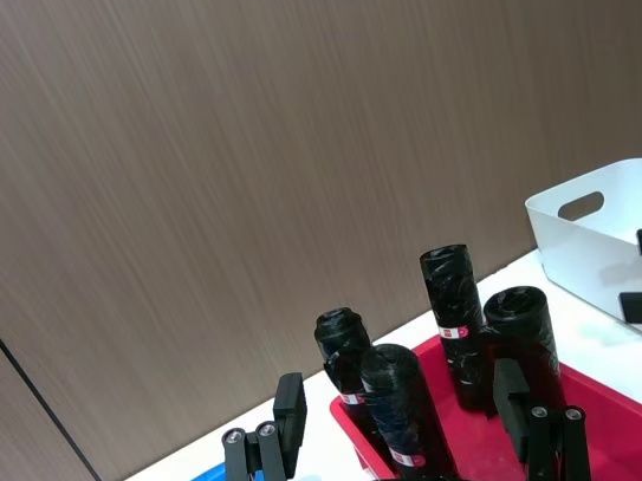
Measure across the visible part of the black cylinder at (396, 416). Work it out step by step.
Physical span ≈ 4.0 cm
Edges: (377, 424), (433, 404)
Span in pixels = √((433 - 377)² + (424 - 404)²) = 59 px
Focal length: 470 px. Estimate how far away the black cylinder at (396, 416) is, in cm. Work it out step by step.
Depth = focal length × physical span / span in pixels = 470 × 4.0 / 59 = 31.9 cm
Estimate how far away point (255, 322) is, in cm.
56.2
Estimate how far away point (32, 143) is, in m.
0.433
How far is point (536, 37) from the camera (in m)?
0.669
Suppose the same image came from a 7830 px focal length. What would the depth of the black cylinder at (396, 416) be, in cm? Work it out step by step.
Depth = focal length × physical span / span in pixels = 7830 × 4.0 / 59 = 530.8 cm
